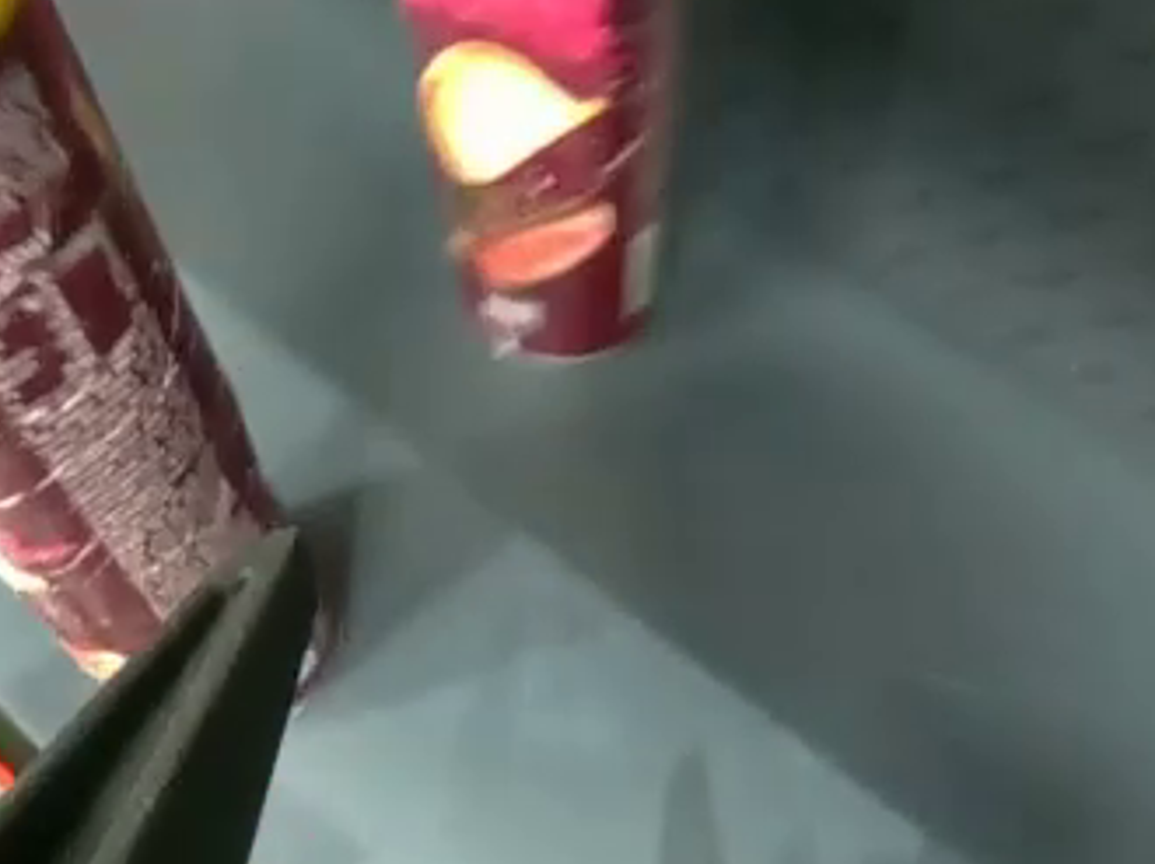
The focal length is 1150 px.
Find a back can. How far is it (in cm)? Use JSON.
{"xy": [540, 155], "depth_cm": 32.1}
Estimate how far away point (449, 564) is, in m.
0.358
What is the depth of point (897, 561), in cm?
36.5
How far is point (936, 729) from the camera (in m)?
0.337
